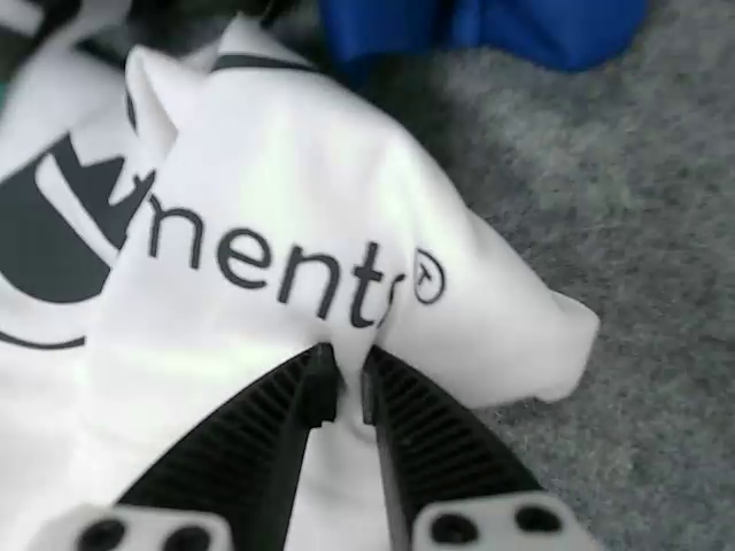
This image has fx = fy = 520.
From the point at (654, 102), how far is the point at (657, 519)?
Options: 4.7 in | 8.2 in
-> 4.7 in
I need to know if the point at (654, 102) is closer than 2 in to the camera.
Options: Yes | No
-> No
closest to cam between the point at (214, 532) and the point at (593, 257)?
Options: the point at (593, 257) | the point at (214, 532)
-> the point at (214, 532)
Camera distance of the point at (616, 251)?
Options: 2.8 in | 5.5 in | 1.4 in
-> 5.5 in
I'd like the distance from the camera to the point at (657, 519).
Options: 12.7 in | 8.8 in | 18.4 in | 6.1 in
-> 6.1 in
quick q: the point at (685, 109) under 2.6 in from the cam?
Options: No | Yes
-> No
